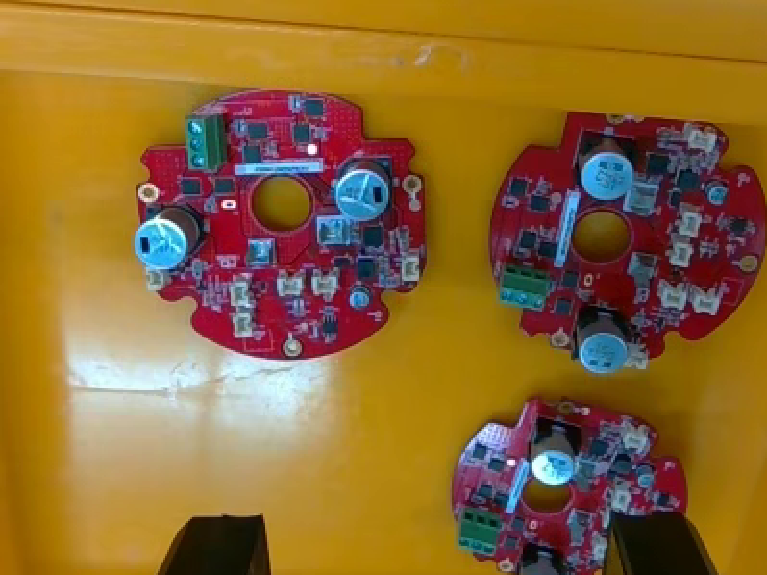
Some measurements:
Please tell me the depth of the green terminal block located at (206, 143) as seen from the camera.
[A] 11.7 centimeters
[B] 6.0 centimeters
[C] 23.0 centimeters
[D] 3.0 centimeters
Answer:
C
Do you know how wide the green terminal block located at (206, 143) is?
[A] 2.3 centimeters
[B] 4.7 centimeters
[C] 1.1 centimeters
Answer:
C
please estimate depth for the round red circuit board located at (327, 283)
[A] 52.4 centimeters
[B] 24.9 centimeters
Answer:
B
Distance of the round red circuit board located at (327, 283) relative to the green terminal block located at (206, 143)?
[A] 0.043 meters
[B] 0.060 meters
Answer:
B
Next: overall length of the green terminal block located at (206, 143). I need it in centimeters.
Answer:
1.7 centimeters
